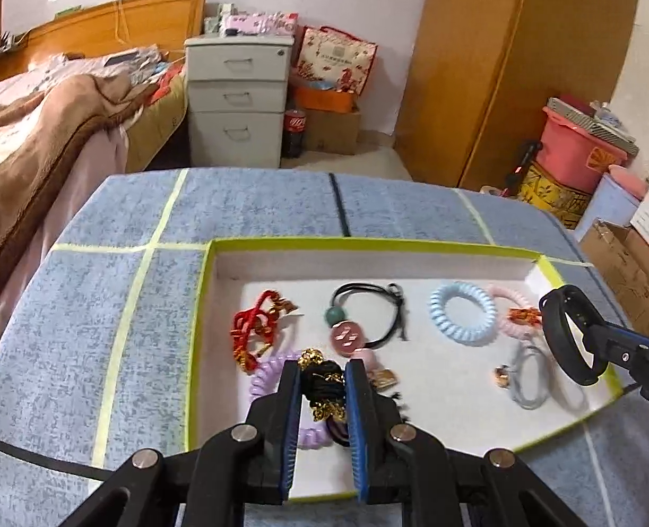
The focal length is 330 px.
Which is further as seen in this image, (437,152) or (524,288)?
(437,152)

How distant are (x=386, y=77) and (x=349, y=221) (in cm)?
156.2

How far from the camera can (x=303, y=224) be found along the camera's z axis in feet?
0.89

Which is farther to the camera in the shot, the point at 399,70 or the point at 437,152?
the point at 399,70

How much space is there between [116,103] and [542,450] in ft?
3.97

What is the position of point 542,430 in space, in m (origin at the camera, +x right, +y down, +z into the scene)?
(0.143, 0.106, 0.157)

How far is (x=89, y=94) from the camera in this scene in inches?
21.89

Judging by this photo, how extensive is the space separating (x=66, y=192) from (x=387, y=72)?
1562 mm

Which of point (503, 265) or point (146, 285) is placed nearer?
point (146, 285)

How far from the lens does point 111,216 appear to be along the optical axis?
0.809 feet

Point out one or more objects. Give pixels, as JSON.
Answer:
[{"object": "black-and-gold hair tie", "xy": [322, 385]}, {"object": "purple coil tie", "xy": [268, 377]}, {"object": "lime-rimmed tray", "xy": [613, 387]}]

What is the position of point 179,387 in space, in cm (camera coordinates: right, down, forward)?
(-7.9, 6.6, 15.5)

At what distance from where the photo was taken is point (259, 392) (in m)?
0.16

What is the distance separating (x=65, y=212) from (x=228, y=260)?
44.9cm

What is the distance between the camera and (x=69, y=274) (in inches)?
7.58

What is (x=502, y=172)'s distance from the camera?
1.00m

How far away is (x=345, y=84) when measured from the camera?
53.80 inches

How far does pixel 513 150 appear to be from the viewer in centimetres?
93.6
